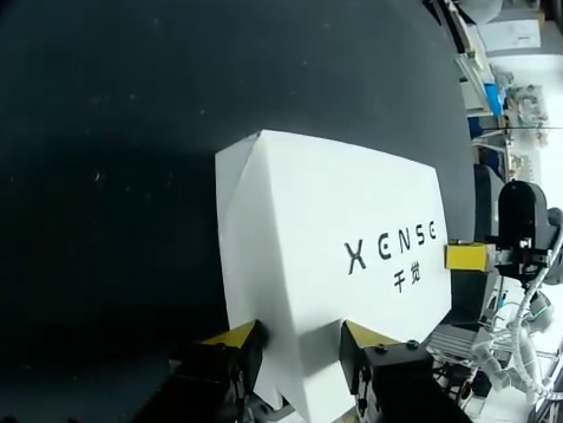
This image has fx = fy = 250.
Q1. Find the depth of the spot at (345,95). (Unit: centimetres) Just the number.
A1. 19.5

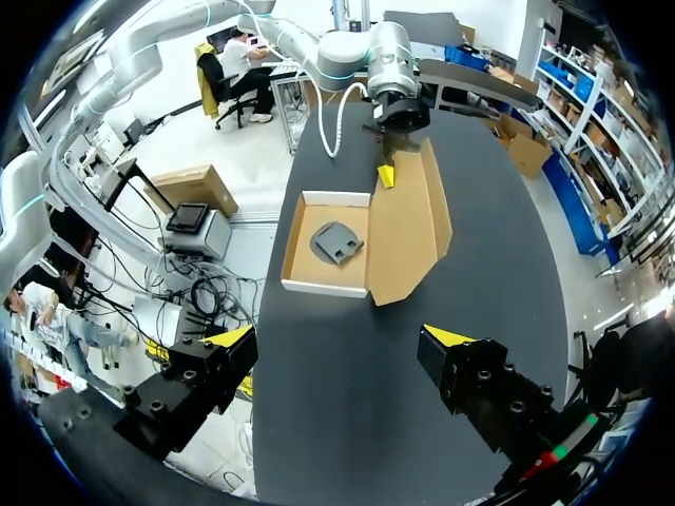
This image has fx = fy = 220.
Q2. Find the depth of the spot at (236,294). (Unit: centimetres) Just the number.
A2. 106.9

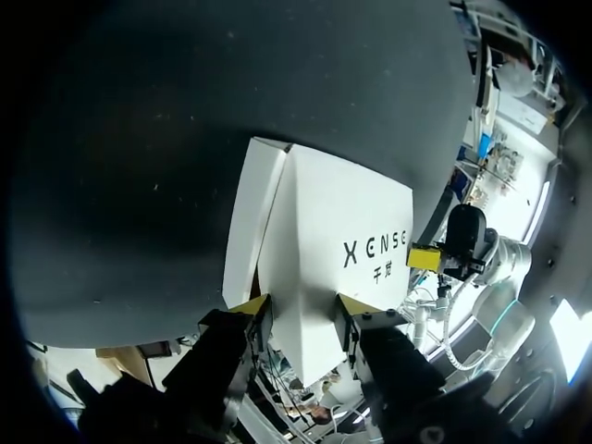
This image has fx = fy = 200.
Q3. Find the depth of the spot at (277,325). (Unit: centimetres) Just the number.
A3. 11.6

